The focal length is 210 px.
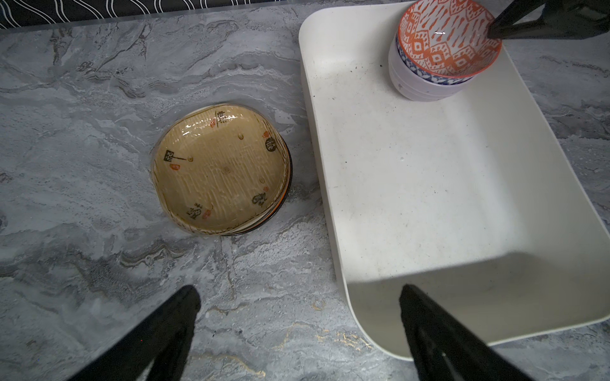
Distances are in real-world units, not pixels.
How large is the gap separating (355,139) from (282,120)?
110 mm

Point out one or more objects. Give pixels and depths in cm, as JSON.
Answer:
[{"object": "cream plastic bin", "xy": [429, 181], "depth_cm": 28.9}, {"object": "lavender bowl", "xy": [423, 89], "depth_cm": 27.0}, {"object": "orange-patterned bowl", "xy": [445, 36], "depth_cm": 30.0}]

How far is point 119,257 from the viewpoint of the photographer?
25.3 centimetres

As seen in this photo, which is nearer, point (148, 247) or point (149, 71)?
point (148, 247)

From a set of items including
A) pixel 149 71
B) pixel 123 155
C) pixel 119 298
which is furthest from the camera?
pixel 149 71

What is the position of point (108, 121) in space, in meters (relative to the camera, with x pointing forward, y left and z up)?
(0.307, 0.276, 0.077)

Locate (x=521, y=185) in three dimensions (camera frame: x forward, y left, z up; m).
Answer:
(0.263, -0.273, -0.008)

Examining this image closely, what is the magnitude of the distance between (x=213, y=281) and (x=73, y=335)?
0.150 meters

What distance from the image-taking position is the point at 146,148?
29.6cm

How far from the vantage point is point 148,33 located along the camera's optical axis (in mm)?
360

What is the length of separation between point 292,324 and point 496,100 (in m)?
0.364

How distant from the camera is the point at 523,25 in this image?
0.703ft

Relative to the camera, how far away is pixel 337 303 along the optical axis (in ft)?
0.801

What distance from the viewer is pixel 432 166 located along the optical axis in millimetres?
295

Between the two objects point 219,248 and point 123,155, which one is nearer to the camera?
point 219,248

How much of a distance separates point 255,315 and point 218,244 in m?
0.087

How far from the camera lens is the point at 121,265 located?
250 mm

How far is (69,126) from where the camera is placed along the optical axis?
30.3 centimetres
